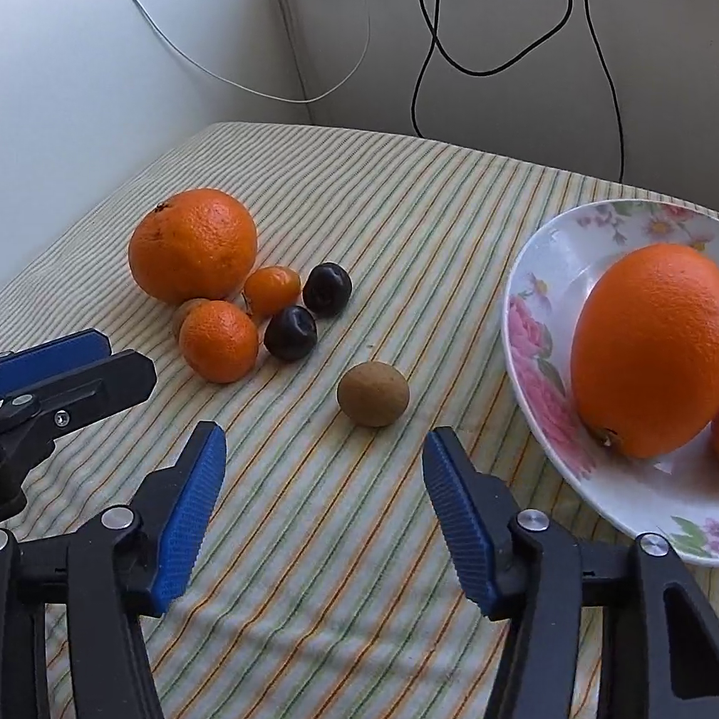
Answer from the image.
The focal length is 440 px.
Which way the big orange near (194, 244) moves to reach the lone kiwi, left or right in the image: right.
To reach the lone kiwi, the plate near (531, 329) would have to move horizontally in the image, toward the left.
The answer for where the lone kiwi is vertically in the image relative to the big orange near (194, 244) is down.
